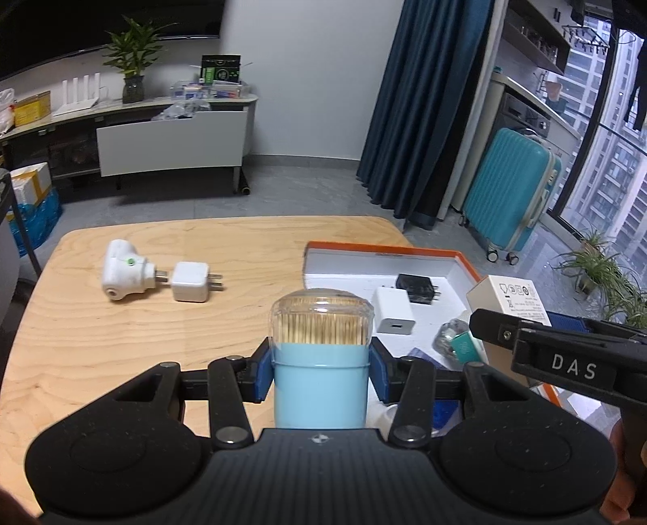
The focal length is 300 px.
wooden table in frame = true
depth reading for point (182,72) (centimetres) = 102.7
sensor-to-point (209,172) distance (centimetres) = 135.2
